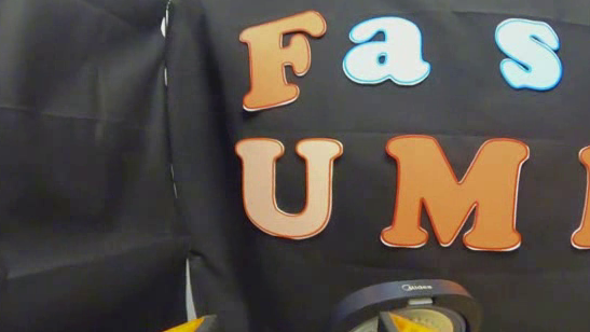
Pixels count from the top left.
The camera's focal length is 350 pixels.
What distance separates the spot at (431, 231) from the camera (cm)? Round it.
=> 80 cm.
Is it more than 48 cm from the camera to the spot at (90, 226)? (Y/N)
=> Y.
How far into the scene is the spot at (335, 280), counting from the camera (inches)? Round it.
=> 35 in.
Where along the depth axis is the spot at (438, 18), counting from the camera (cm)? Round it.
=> 81 cm.
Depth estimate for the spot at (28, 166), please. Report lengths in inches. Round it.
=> 24 in.
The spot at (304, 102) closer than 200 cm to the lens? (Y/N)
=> Y.
